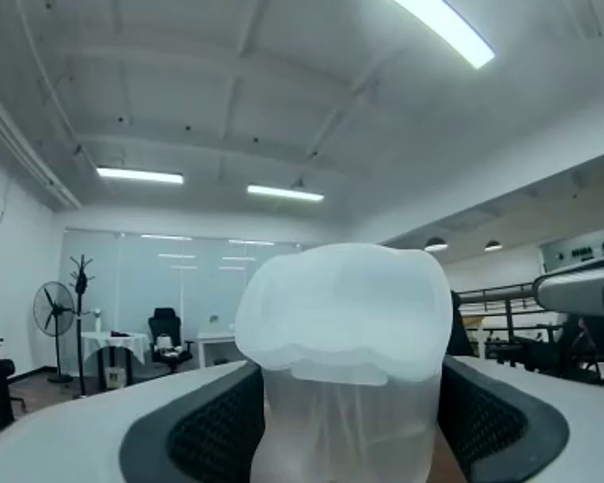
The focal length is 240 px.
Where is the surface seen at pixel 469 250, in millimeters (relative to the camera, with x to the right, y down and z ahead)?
(4897, 265, 5996)

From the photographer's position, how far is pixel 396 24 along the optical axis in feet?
6.108

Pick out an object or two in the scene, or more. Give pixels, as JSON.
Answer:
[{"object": "container", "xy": [345, 407]}]

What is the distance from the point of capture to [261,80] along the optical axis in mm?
2510

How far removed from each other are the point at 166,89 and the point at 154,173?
43.57 inches

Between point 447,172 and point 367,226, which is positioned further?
point 367,226

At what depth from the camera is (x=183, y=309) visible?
380.5cm

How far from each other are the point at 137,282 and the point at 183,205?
5.005 ft

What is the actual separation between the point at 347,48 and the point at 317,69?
0.454m

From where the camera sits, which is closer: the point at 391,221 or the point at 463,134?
the point at 463,134

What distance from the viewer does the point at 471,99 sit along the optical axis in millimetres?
2406

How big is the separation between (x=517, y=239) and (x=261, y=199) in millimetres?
6513

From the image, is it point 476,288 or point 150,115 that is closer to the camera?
point 150,115

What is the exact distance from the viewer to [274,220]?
4.841 m

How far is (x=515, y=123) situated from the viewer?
1906 mm

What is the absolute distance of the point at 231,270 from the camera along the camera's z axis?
168.07 inches

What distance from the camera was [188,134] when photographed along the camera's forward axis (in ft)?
11.392

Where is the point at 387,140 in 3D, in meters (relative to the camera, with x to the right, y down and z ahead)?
(1.403, -1.738, 3.724)
